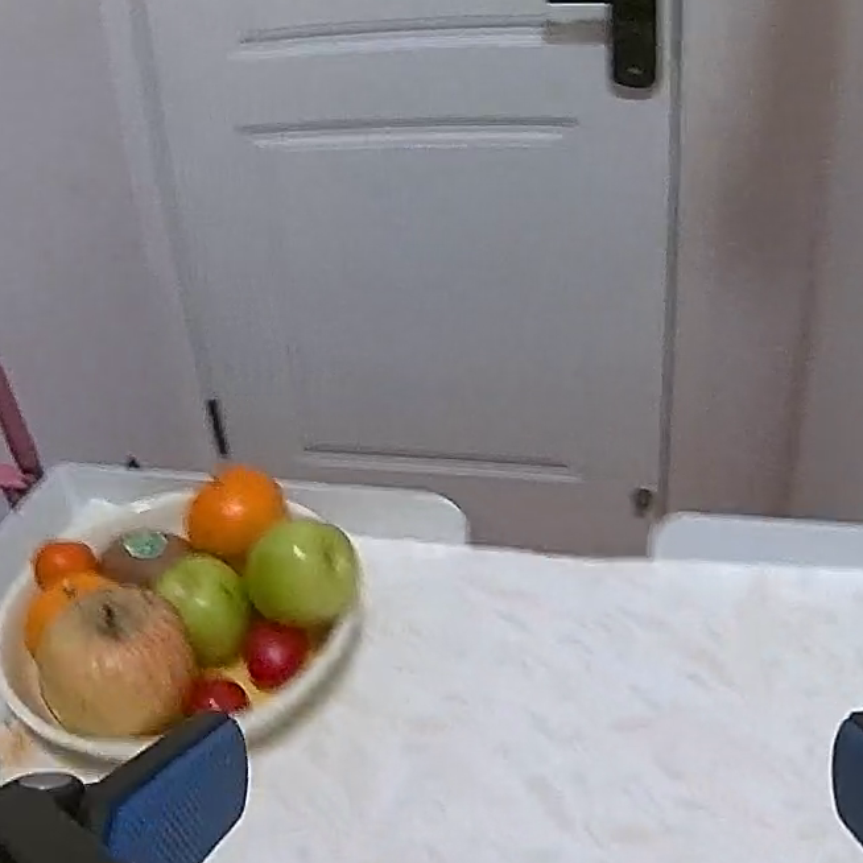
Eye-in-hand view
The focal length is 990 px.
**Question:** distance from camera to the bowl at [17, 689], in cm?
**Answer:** 43 cm

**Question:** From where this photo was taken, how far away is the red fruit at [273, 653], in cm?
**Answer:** 46 cm

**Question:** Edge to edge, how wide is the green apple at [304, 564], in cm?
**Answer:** 6 cm

